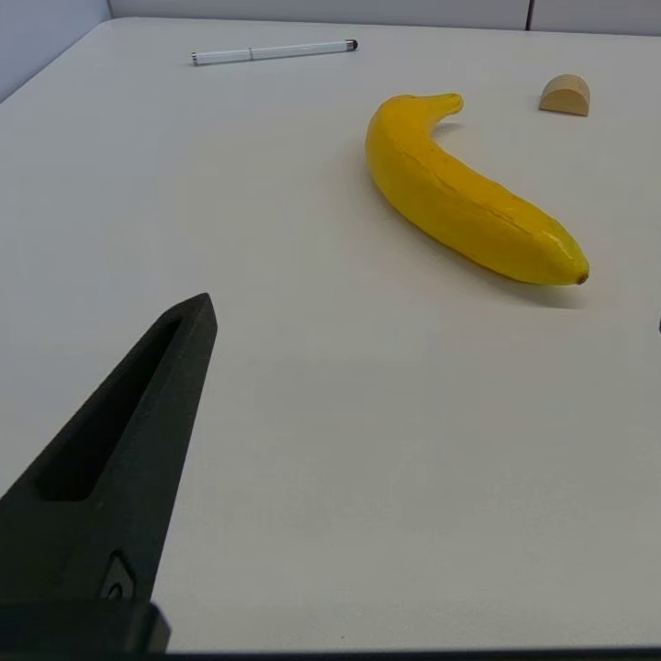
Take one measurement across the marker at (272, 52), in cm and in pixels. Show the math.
True size ~ 14.0 cm
Edge pixels: (192, 59), (357, 45)
Apparent size = sqrt((357 - 192)**2 + (59 - 45)**2) = 166 px
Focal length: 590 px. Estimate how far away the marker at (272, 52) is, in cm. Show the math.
Distance = focal length * true size / apparent size = 590 * 14.0 / 166 = 49.8 cm
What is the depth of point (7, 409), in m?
0.221
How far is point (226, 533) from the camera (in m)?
0.186
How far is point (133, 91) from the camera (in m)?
0.445
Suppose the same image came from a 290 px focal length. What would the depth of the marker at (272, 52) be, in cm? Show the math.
Distance = focal length * true size / apparent size = 290 * 14.0 / 166 = 24.5 cm
